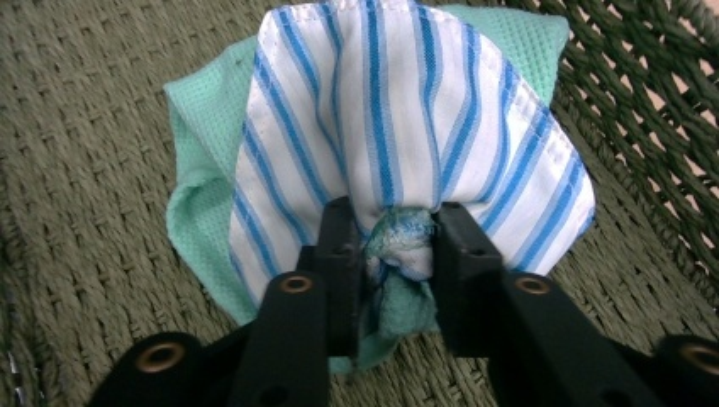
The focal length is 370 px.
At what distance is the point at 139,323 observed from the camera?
0.150 m

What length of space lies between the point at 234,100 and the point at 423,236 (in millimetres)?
77

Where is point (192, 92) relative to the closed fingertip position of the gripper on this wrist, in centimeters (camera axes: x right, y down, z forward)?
(-6.7, -4.6, 1.2)

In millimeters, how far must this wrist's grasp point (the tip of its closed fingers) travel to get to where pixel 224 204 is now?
62

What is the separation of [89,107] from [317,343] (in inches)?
7.28

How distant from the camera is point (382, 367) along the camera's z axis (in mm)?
148

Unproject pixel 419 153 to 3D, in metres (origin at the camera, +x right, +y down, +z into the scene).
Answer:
(0.015, -0.012, 0.090)

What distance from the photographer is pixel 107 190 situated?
6.48 inches

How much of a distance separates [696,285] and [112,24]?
0.301 metres

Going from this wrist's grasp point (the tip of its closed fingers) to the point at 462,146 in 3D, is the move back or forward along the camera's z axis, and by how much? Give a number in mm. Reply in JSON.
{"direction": "back", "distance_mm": 19}

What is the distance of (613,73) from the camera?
0.480 ft

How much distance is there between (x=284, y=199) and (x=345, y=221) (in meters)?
0.028

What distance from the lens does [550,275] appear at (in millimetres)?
157

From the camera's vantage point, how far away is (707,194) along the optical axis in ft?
0.448

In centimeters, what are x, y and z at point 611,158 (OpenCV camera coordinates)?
(11.5, -2.1, 16.7)

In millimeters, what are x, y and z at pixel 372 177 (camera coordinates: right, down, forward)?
(3, -6, 89)

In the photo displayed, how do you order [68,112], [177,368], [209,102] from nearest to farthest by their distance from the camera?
[177,368]
[209,102]
[68,112]

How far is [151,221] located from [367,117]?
120 millimetres

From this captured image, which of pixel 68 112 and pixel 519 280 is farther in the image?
pixel 68 112

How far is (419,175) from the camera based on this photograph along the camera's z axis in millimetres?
89

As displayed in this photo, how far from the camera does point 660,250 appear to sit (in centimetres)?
15.9

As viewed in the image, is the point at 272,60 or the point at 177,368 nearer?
the point at 177,368

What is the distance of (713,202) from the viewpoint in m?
0.136

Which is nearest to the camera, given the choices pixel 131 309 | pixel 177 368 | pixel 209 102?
pixel 177 368

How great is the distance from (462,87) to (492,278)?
5.0 centimetres

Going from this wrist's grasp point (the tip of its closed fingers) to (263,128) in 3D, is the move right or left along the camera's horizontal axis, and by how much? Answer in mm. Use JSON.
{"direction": "left", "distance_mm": 38}

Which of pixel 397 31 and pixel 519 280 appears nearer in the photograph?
pixel 519 280
